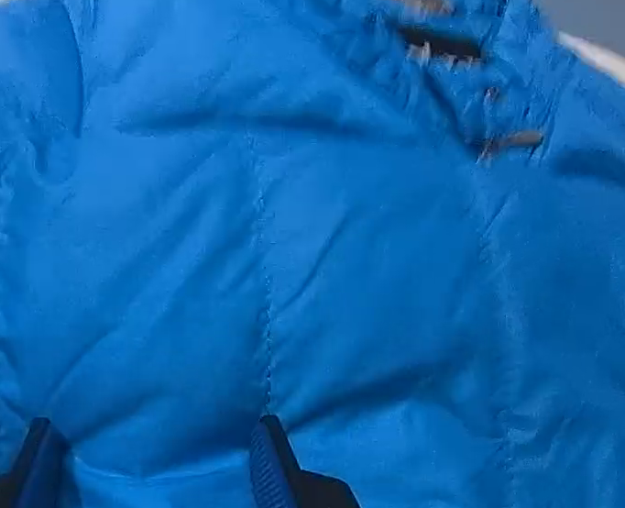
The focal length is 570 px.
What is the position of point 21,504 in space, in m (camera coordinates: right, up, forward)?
(-0.045, -0.041, 0.077)

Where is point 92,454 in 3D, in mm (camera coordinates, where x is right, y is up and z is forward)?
(-47, -45, 113)

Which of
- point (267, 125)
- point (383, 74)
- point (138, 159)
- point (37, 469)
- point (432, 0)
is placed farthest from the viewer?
point (432, 0)

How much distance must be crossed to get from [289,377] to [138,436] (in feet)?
0.124

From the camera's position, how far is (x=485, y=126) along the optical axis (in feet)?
0.733

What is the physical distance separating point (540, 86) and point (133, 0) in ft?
0.613

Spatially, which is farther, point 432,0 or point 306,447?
point 432,0

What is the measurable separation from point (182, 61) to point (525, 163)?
0.461ft

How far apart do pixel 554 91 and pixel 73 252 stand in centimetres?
23.3

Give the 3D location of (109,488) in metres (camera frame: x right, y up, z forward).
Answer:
(-0.042, -0.051, 0.110)

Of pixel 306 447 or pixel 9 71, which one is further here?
pixel 9 71

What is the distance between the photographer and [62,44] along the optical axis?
164 mm

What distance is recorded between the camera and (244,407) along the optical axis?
12.6 cm

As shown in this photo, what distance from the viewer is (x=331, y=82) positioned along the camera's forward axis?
19.1 cm

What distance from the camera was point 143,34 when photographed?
6.95 inches

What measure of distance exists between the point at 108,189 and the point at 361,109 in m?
0.092

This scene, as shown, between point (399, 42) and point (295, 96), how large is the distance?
0.068 metres

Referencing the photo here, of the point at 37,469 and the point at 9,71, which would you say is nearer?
the point at 37,469

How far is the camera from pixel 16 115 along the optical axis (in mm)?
145

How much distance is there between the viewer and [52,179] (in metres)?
0.140

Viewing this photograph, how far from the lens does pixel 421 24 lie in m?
0.243

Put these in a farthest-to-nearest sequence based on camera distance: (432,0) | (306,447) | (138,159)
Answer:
(432,0)
(138,159)
(306,447)

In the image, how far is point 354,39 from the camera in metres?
0.208
